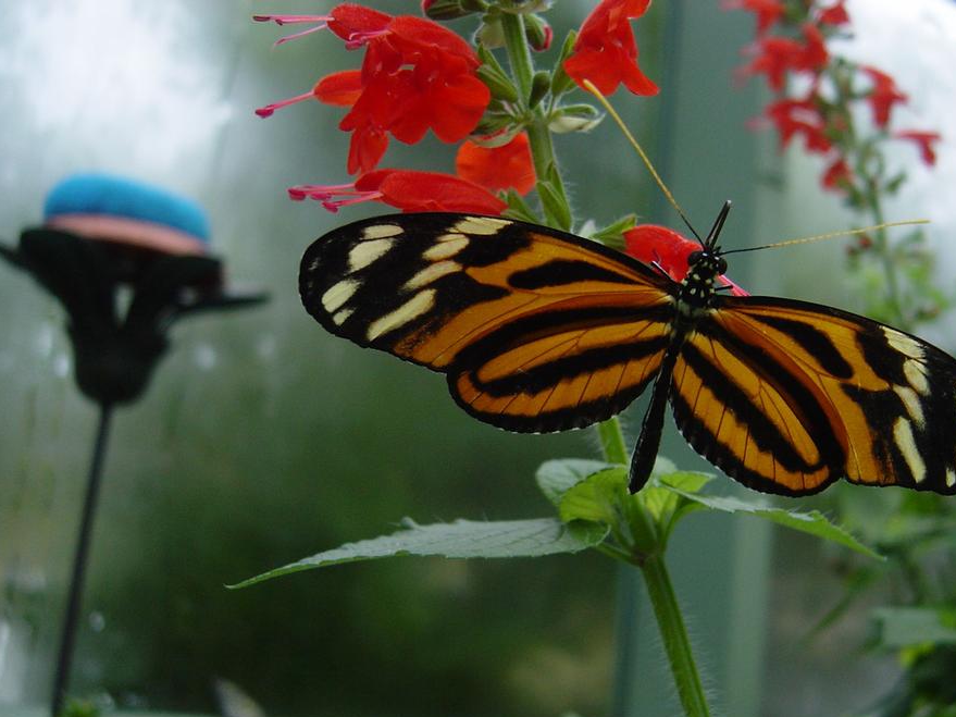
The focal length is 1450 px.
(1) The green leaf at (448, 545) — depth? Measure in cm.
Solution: 13.9 centimetres
